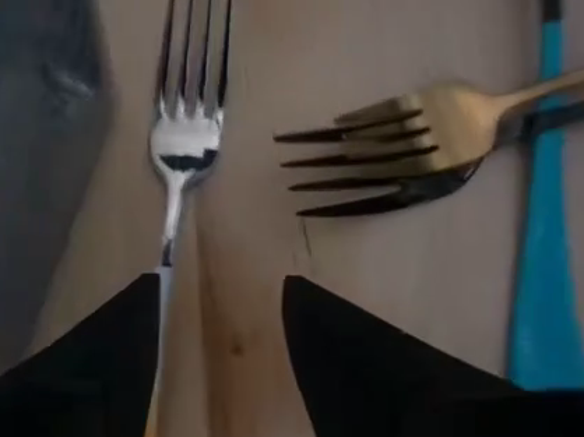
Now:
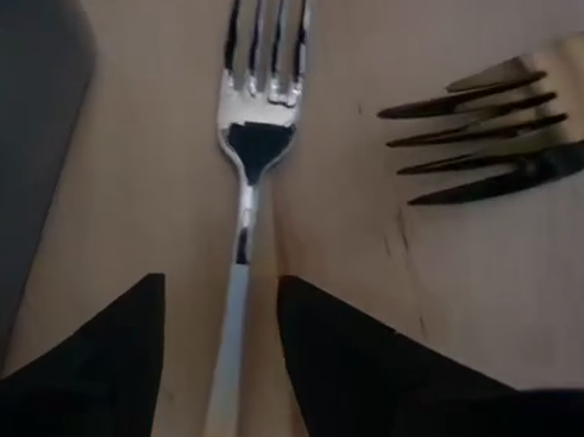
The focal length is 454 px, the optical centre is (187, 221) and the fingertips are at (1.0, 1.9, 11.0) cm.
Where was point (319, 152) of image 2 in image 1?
[238, 173]
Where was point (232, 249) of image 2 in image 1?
[160, 253]
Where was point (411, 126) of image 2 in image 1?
[308, 150]
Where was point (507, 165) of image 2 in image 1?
[390, 186]
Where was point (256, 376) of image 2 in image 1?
[176, 375]
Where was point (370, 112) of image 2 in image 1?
[277, 138]
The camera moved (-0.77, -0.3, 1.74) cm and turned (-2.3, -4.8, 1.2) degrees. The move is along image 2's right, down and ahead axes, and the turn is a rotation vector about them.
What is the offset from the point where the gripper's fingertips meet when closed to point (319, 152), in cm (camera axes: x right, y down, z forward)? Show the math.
Same point in image 1: (238, 173)
Lens distortion: small
Corrected for the turn = (238, 173) rotated by (2.3, 4.8, -1.2) degrees = (276, 152)
Parallax in x = 276 − 319 = -43 px
Pixels from centre = 276 − 187 = 89 px
Depth = (focal length × move right − pixels from centre × move ahead) / parallax = (454 × (-0.77) − 89 × 1.74) / (-43) = (-349.58 − 154.86) / (-43) = -504.44 / (-43) = 11.7 cm
Right of the camera = (x − centre x) × depth / focal length = (319 − 187) × 11.7 / 454 = 3.4 cm
Down from the camera = (y − centre y) × depth / focal length = (152 − 221) × 11.7 / 454 = -1.8 cm
From the fingertips = (right, down, depth) − fingertips = (3.4, -1.8, 11.7) − (1.0, 1.9, 11.0) = (2.4, -3.7, 0.7) cm
If I closed now, would that point be between the fingertips? no
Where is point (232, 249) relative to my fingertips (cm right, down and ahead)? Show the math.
Same point in image 1: (160, 253)
Lens distortion: small
Corrected for the turn = (160, 253) rotated by (2.3, 4.8, -1.2) degrees = (199, 235)
Parallax in x = 199 − 232 = -33 px
Pixels from centre = 199 − 187 = 12 px
Depth = (focal length × move right − pixels from centre × move ahead) / parallax = (454 × (-0.77) − 12 × 1.74) / (-33) = (-349.58 − 20.88) / (-33) = -370.46 / (-33) = 11.2 cm
Right of the camera = (x − centre x) × depth / focal length = (232 − 187) × 11.2 / 454 = 1.1 cm
Down from the camera = (y − centre y) × depth / focal length = (249 − 221) × 11.2 / 454 = 0.7 cm
From the fingertips = (right, down, depth) − fingertips = (1.1, 0.7, 11.2) − (1.0, 1.9, 11.0) = (0.1, -1.2, 0.2) cm
If I closed now, would that point be between the fingertips? maybe
